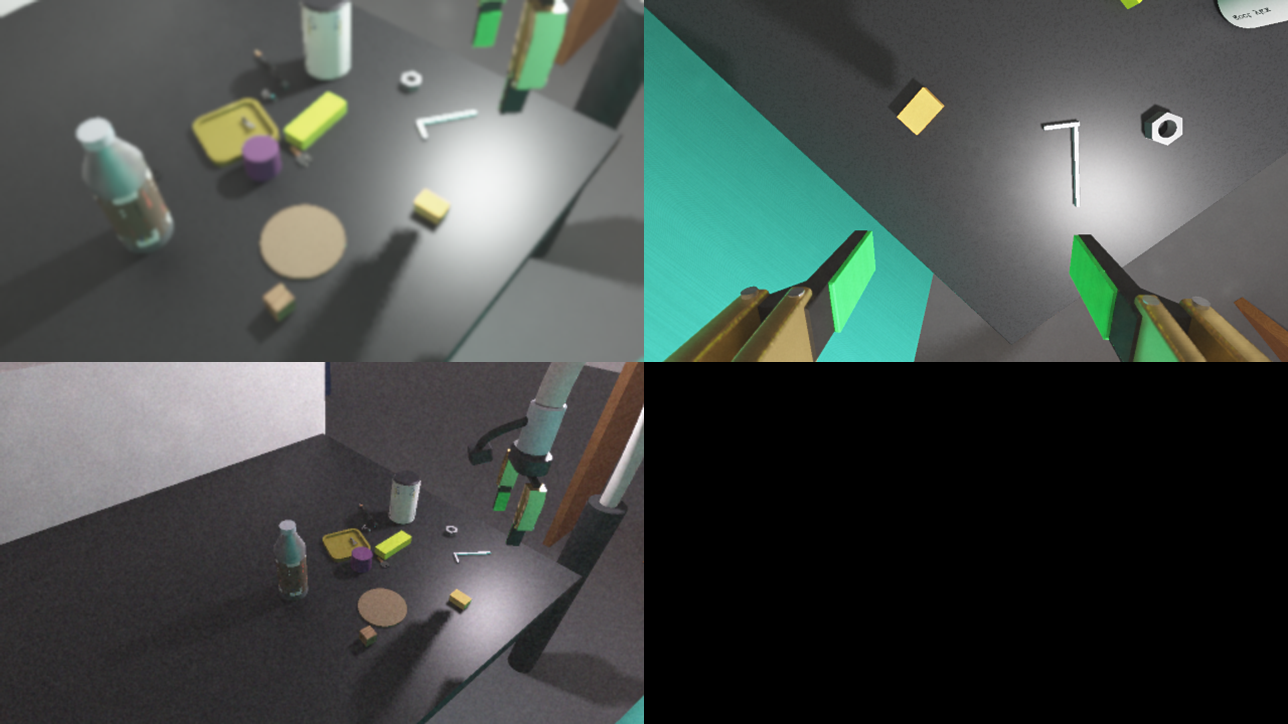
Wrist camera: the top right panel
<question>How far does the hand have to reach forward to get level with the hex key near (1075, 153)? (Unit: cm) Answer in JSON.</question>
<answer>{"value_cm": 15.7}</answer>
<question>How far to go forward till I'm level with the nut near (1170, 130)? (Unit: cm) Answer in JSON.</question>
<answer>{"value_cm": 15.6}</answer>
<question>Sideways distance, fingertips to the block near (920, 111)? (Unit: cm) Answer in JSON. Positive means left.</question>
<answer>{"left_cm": 4.7}</answer>
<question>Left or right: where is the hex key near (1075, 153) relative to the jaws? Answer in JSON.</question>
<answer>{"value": "right"}</answer>
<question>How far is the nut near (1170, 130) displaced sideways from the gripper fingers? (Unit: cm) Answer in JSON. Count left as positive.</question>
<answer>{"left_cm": -18.3}</answer>
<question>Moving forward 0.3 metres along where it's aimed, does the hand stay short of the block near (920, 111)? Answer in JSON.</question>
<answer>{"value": false}</answer>
